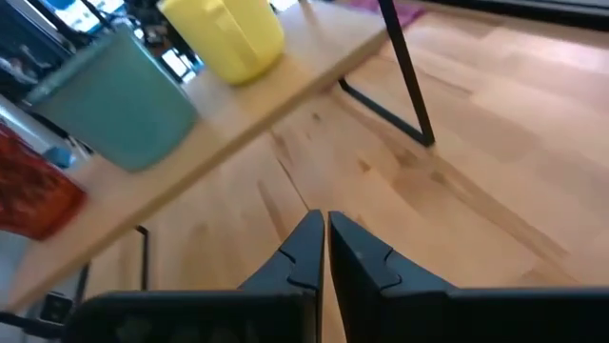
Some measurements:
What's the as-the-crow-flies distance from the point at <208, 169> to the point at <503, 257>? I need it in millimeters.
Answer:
240
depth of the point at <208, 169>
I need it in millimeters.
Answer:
249
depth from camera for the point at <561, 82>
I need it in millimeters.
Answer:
305
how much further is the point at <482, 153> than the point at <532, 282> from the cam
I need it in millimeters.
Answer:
81
